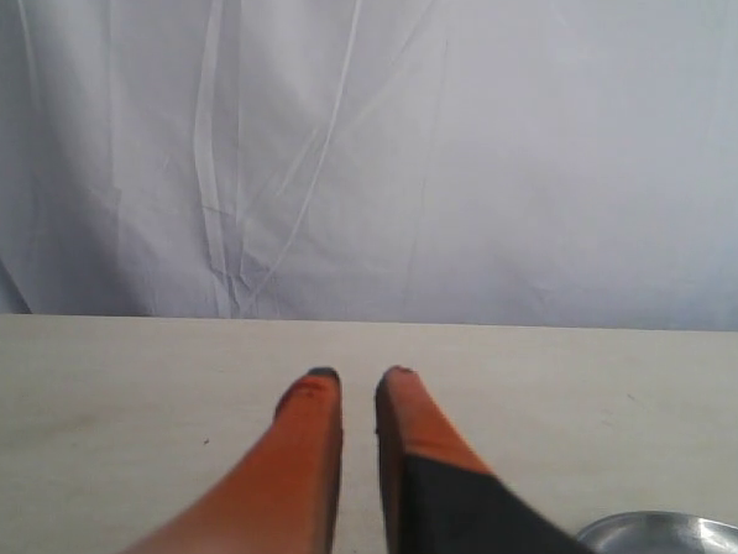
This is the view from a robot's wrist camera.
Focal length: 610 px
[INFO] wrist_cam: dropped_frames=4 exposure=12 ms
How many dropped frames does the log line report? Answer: The log line reports 4 dropped frames.
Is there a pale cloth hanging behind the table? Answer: Yes, a pale cloth hangs behind the table.
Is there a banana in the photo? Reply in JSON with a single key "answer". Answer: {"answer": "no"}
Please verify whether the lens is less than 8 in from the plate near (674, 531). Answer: no
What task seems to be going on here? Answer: The task isn't clear, but the gripper is over a table and may be about to reach for something on it.
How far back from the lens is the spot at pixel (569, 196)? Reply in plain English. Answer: The spot at pixel (569, 196) sits 26.7 in from the camera.
